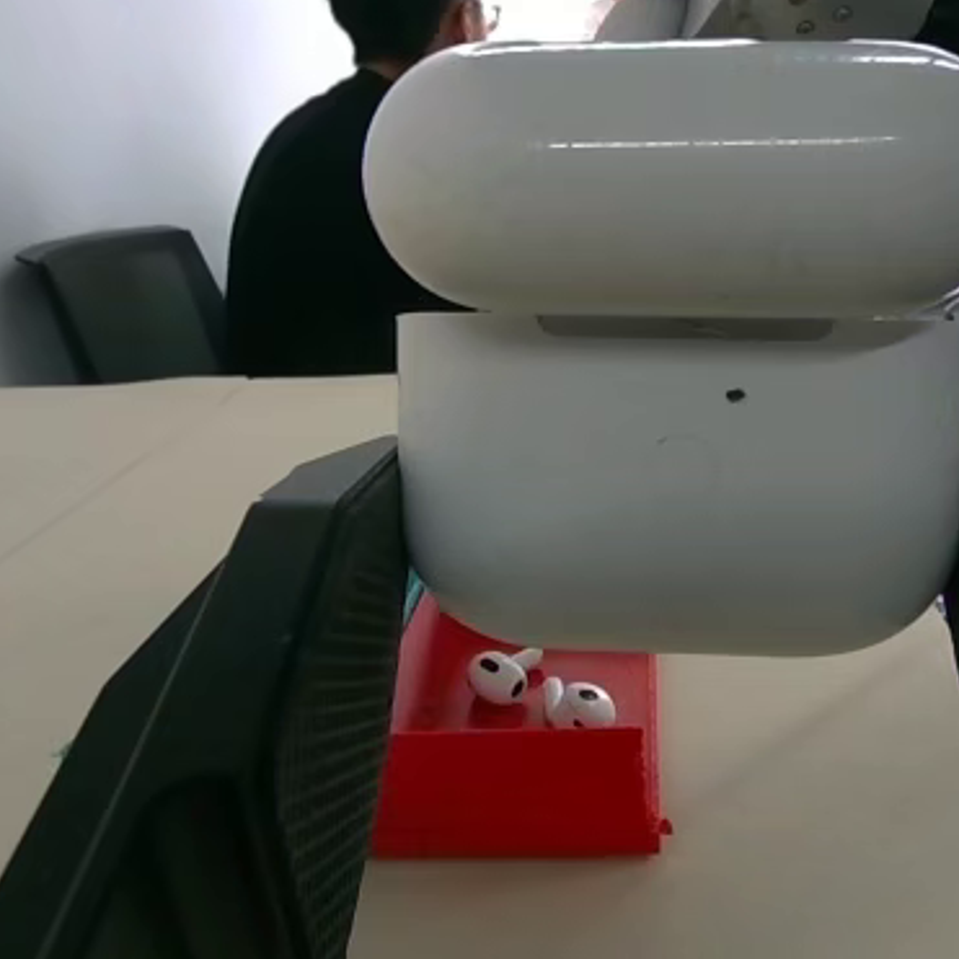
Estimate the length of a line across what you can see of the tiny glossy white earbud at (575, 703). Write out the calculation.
Physical span ≈ 2.1 cm
Edge pixels: (544, 703), (611, 703)
Apparent span = 611 − 544 = 67 px
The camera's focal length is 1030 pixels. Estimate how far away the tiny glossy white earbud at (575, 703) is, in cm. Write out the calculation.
Distance = focal length × physical span / apparent span = 1030 × 2.1 / 67 = 32.3 cm
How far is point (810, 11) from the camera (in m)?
0.30
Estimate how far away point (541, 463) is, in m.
0.09
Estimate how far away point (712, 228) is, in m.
0.08
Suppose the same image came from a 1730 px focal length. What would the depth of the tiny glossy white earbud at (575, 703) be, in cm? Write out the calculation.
Distance = focal length × physical span / apparent span = 1730 × 2.1 / 67 = 54.2 cm
